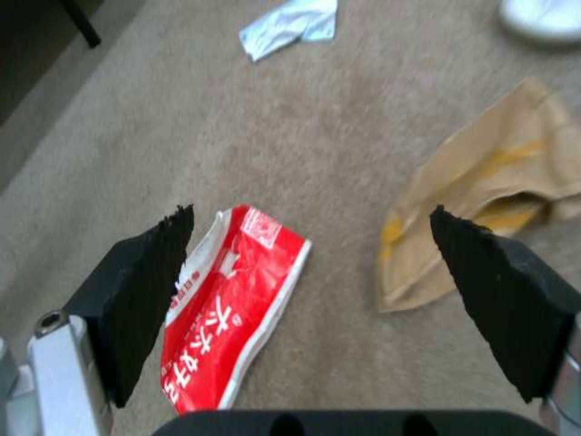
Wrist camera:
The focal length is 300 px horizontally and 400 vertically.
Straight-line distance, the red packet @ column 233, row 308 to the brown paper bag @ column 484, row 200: 22.3 centimetres.
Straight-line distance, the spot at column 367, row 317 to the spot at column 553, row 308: 19.3 centimetres.
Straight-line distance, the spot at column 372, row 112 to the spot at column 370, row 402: 24.5 centimetres.
